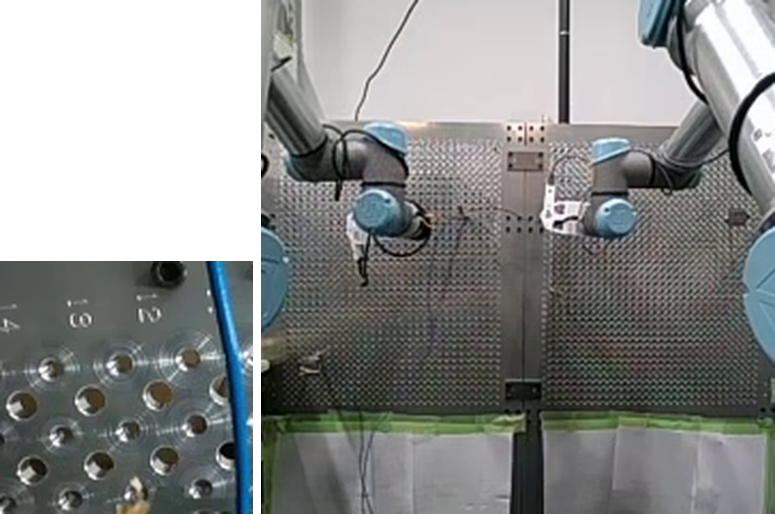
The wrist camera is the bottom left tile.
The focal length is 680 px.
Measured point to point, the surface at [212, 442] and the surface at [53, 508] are 5.3 centimetres apart.
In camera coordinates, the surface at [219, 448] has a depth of 20.6 centimetres.
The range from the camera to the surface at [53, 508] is 21.6 centimetres.
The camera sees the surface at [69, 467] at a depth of 21.3 centimetres.
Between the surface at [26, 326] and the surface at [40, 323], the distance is 0.4 centimetres.
